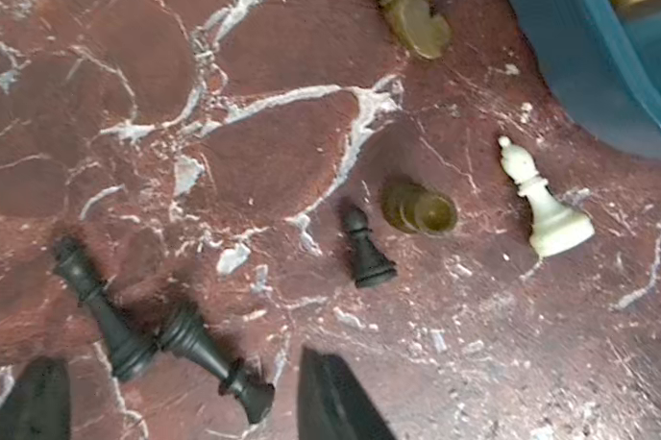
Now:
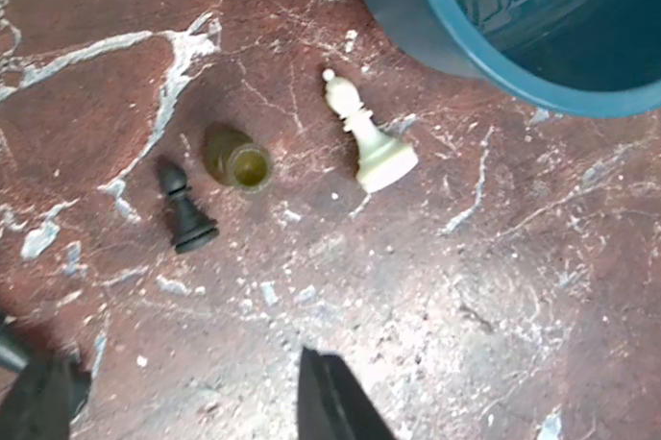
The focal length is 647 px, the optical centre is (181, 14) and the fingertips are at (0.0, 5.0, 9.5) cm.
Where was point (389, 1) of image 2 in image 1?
[573, 72]
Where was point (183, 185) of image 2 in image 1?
[365, 227]
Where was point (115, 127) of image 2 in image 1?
[304, 167]
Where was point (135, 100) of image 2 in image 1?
[323, 145]
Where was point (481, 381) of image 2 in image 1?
out of view
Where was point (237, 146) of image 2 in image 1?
[421, 194]
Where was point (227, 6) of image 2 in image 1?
[409, 70]
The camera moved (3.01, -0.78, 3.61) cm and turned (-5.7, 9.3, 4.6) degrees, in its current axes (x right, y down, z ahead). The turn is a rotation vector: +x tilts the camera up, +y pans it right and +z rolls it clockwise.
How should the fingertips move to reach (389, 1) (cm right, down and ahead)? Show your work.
In image 1: (573, 72)
Lens distortion: small
Without the rotation = (573, 72) rotated by (5.7, -9.3, -4.6) degrees = (441, -20)
Shift in x = 441 - 389 = 52 px
Pixels from centre = 441 - 181 = 260 px
Depth = (focal length * move right - pixels from centre * move ahead) / shift = (647 * 3.01 - 260 * 3.61) / 52 = (1947.47 - 938.6) / 52 = 1008.87 / 52 = 19.4 cm
Right of the camera = (x - centre x) * depth / focal length = (389 - 181) * 19.4 / 647 = 6.2 cm
Down from the camera = (y - centre y) * depth / focal length = (1 - 14) * 19.4 / 647 = -0.4 cm
Offset = (right, down, depth) - fingertips = (6.2, -0.4, 19.4) - (0.0, 5.0, 9.5) = (6.2, -5.4, 9.9) cm
Between the fingers? no
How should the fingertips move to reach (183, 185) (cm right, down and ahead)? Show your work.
In image 1: (365, 227)
Lens distortion: small
Without the rotation = (365, 227) rotated by (5.7, -9.3, -4.6) degrees = (265, 142)
Shift in x = 265 - 183 = 82 px
Pixels from centre = 265 - 181 = 84 px
Depth = (focal length * move right - pixels from centre * move ahead) / shift = (647 * 3.01 - 84 * 3.61) / 82 = (1947.47 - 303.24) / 82 = 1644.23 / 82 = 20.1 cm
Right of the camera ≈ 0.1 cm
Down from the camera ≈ 5.0 cm
Offset = (right, down, depth) - fingertips = (0.1, 5.0, 20.1) - (0.0, 5.0, 9.5) = (0.1, 0.0, 10.6) cm
Between the fingers? no
